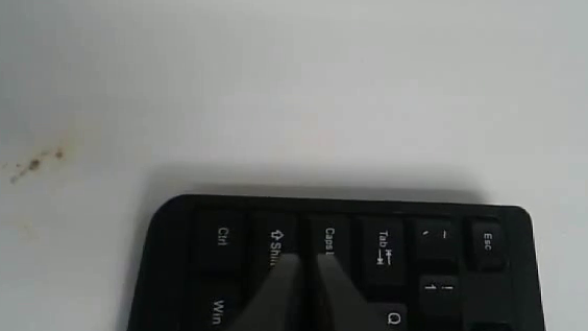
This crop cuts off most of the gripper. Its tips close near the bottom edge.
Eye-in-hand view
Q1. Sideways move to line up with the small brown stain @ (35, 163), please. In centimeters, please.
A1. Estimate: 10 cm to the left.

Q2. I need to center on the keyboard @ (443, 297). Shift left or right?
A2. Right, that's it.

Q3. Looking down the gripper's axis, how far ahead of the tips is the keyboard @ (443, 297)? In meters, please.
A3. Close to 0.05 m.

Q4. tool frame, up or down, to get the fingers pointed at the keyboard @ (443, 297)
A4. To aim directly at the keyboard @ (443, 297), the end effector must shift, in its own frame, down.

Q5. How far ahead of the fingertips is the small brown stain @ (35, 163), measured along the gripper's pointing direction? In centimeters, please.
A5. The small brown stain @ (35, 163) is 9 cm ahead.

